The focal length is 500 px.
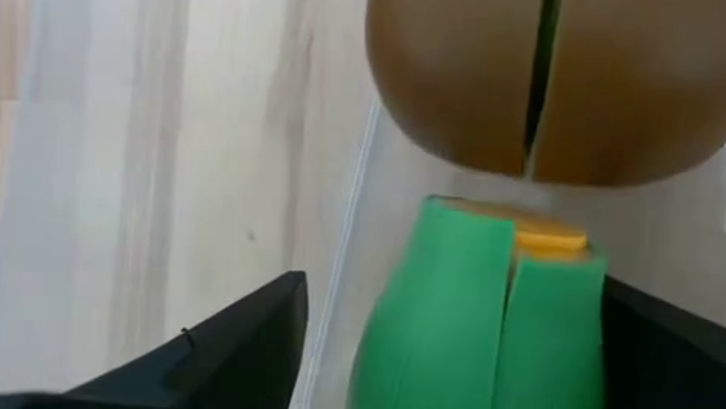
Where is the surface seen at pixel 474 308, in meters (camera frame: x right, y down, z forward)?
(0.018, 0.017, 0.078)

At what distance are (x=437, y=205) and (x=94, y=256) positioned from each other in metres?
0.15

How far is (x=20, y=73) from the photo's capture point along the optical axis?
0.20m

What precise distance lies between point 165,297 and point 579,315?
0.450 feet

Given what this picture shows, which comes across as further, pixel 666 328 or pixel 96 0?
pixel 96 0

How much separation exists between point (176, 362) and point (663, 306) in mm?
76

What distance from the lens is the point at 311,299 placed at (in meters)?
0.15

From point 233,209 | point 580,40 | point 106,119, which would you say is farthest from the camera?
point 106,119

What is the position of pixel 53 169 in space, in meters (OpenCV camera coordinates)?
(-0.117, -0.013, 0.194)

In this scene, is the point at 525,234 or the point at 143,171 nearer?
the point at 525,234

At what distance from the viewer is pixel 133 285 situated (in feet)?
0.58

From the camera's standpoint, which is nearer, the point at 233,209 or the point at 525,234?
the point at 525,234

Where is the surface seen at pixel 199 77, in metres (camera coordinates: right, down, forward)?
(-0.052, -0.041, 0.162)

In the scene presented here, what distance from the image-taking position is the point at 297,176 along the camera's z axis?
5.78 inches

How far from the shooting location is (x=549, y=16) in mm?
70

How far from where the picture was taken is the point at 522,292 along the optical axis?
0.08 metres

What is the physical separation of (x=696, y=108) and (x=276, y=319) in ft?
0.24

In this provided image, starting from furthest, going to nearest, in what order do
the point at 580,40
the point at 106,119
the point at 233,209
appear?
the point at 106,119 > the point at 233,209 > the point at 580,40

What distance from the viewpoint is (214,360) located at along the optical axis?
66 mm

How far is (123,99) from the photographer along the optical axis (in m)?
0.18

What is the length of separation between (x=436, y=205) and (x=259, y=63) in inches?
3.55

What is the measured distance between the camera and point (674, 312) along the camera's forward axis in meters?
0.08

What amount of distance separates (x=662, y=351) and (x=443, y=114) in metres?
0.05
